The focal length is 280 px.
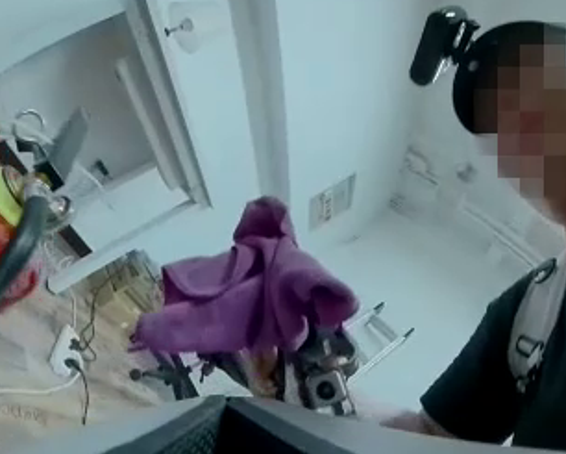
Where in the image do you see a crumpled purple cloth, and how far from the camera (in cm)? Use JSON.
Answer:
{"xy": [254, 286], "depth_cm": 18.0}

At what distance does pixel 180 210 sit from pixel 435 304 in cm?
239.9

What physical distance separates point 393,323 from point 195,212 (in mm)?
2027

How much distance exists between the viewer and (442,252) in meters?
2.819

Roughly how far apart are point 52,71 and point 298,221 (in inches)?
74.00

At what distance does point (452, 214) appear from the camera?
2757 millimetres

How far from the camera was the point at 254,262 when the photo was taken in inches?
7.66

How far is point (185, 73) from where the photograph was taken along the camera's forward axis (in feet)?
3.973

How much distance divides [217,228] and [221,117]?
30.47 inches

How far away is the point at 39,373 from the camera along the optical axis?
488 millimetres

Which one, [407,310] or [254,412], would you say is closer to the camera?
[254,412]

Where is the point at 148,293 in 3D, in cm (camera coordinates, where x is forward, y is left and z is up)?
(146.3, 77.1, -38.2)

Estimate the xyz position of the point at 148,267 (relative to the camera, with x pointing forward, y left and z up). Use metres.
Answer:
(1.452, 0.756, -0.223)

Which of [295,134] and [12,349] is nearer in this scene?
[12,349]

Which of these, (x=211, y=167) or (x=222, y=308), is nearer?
(x=222, y=308)

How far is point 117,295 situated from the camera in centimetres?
126.3

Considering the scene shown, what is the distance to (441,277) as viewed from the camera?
262.7cm

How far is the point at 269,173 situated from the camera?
6.443ft
